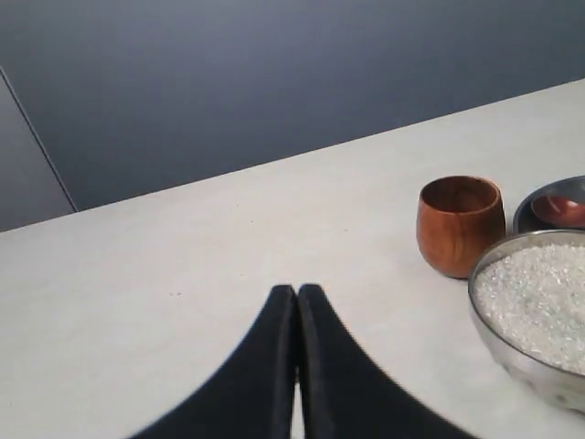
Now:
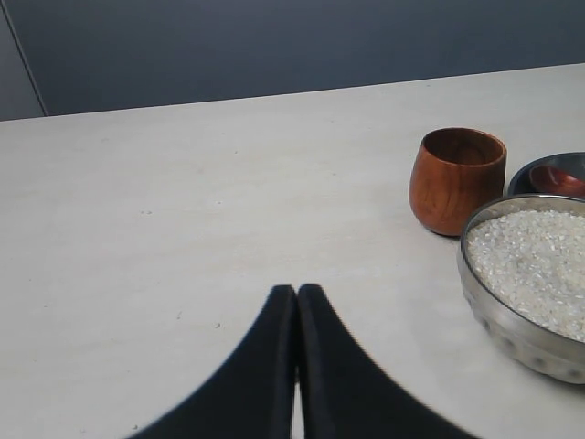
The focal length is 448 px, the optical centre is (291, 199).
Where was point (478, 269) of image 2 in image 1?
[488, 314]
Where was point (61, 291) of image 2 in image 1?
[108, 385]
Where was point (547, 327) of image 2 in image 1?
[559, 366]
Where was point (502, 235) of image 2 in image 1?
[508, 276]
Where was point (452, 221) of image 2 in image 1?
[461, 265]
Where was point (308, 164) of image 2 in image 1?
[321, 225]
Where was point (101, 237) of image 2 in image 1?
[138, 326]
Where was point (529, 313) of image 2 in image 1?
[542, 353]
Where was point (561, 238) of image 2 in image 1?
[566, 270]
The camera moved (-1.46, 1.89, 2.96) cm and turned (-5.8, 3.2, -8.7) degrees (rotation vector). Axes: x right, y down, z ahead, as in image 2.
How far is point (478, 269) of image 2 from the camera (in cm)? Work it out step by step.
Match in image 1: (488, 314)
Lens distortion: small
With the camera's turn undone = (488, 314) rotated by (5.8, -3.2, 8.7) degrees = (440, 290)
Parallax in x = 440 - 478 = -38 px
Pixels from centre = 440 - 291 = 149 px
Depth = (focal length * move right - pixels from centre * move ahead) / parallax = (448 * (-1.46) - 149 * 2.96) / (-38) = (-654.08 - 441.04) / (-38) = -1095.12 / (-38) = 28.8 cm
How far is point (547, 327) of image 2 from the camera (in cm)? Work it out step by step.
Match in image 1: (559, 366)
Lens distortion: small
With the camera's turn undone = (559, 366) rotated by (5.8, -3.2, 8.7) degrees = (495, 346)
Parallax in x = 495 - 547 = -52 px
Pixels from centre = 495 - 291 = 204 px
Depth = (focal length * move right - pixels from centre * move ahead) / parallax = (448 * (-1.46) - 204 * 2.96) / (-52) = (-654.08 - 603.84) / (-52) = -1257.92 / (-52) = 24.2 cm
